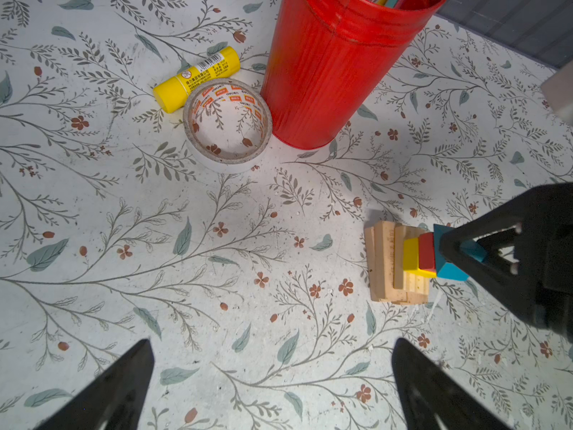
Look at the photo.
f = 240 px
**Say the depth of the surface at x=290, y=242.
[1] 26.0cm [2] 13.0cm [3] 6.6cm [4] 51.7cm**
1

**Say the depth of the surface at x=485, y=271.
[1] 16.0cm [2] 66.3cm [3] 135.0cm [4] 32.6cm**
1

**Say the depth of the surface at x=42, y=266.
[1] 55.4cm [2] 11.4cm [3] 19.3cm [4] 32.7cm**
3

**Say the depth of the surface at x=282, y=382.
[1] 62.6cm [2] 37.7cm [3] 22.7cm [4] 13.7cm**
3

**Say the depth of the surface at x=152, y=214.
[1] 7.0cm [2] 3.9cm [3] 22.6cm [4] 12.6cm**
3

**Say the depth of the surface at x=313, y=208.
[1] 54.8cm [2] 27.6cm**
2

